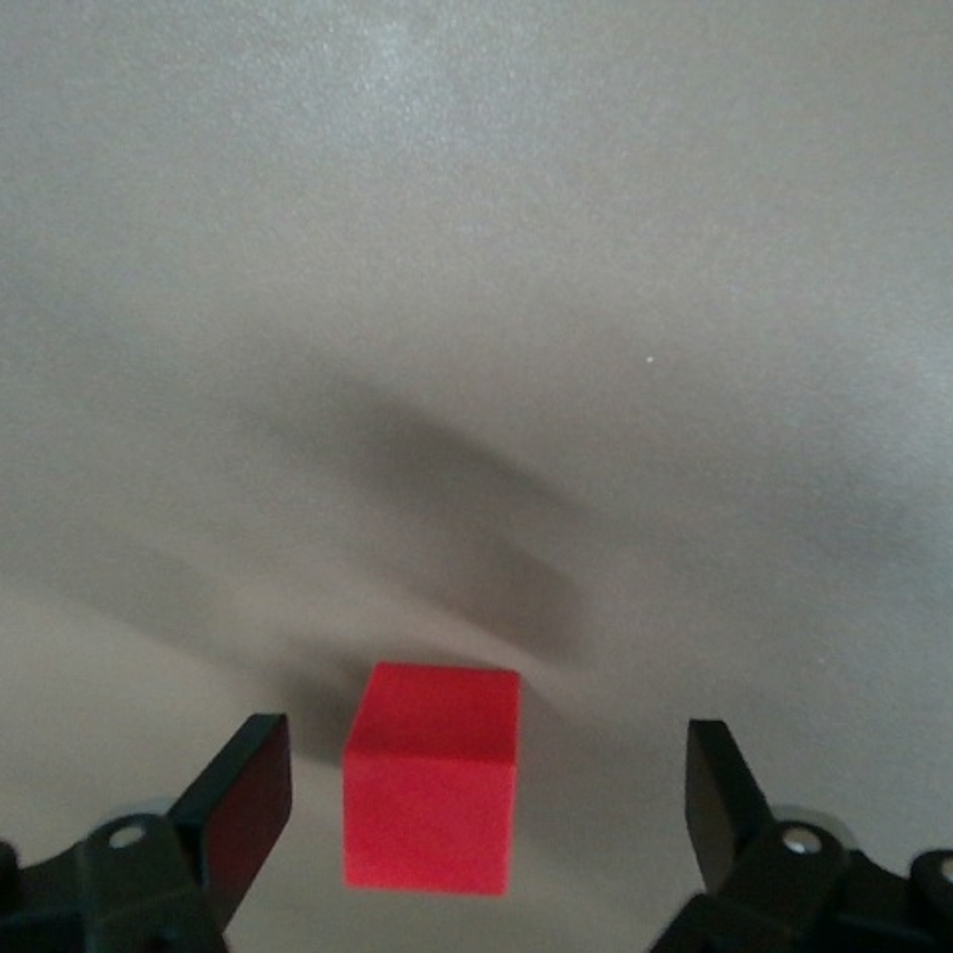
Input: Point to the red cube.
Output: (429, 805)
